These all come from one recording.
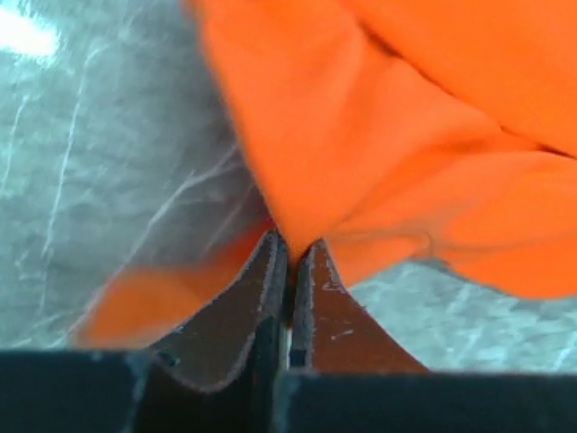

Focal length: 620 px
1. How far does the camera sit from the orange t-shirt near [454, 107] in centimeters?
31.8 centimeters.
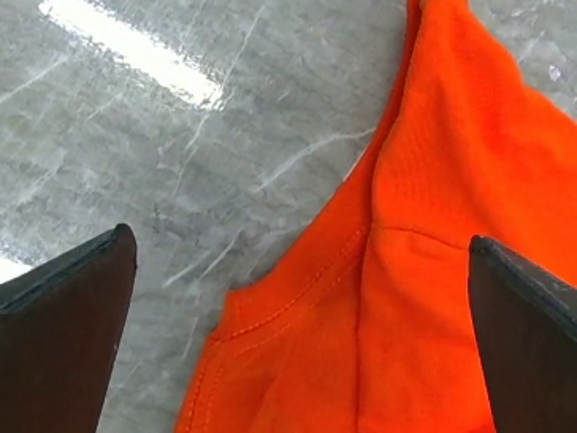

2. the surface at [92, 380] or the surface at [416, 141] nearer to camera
The surface at [92, 380].
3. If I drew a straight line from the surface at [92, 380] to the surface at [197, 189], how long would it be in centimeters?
14.5 centimeters.
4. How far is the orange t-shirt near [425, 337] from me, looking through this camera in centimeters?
28.9 centimeters.
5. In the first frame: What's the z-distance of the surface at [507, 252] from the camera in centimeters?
36.6 centimeters.
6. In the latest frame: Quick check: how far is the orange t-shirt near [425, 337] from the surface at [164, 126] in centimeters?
15.1 centimeters.
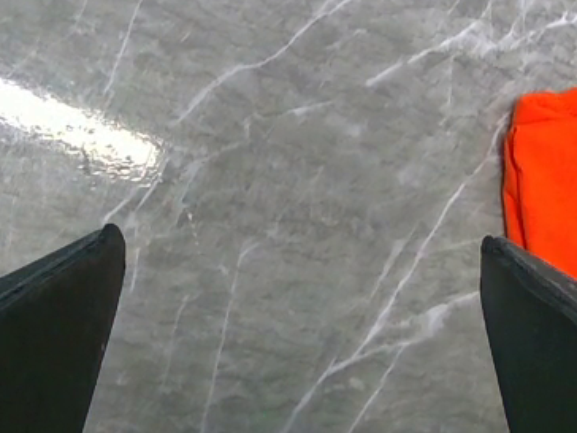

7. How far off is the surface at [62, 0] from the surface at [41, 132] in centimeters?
6.1 centimeters.
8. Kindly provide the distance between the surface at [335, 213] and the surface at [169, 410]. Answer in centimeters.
12.3 centimeters.
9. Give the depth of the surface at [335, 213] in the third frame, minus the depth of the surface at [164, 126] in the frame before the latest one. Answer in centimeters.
5.8 centimeters.
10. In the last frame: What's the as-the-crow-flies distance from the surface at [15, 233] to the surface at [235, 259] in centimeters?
9.8 centimeters.
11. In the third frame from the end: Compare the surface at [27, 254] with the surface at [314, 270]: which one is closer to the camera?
The surface at [314, 270].
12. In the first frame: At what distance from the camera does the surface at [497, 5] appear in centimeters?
34.5 centimeters.
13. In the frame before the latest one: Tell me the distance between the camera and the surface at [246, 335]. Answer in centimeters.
27.4 centimeters.
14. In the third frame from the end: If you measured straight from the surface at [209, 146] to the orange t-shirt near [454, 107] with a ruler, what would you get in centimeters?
12.8 centimeters.
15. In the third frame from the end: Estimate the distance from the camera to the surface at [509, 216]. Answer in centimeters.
33.7 centimeters.
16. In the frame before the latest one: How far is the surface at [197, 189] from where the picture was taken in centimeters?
26.8 centimeters.
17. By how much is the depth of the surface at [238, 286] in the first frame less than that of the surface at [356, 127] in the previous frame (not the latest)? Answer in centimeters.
17.1 centimeters.
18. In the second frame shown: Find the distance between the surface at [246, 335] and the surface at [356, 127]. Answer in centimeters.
10.4 centimeters.
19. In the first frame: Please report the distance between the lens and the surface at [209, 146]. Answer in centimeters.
31.0 centimeters.
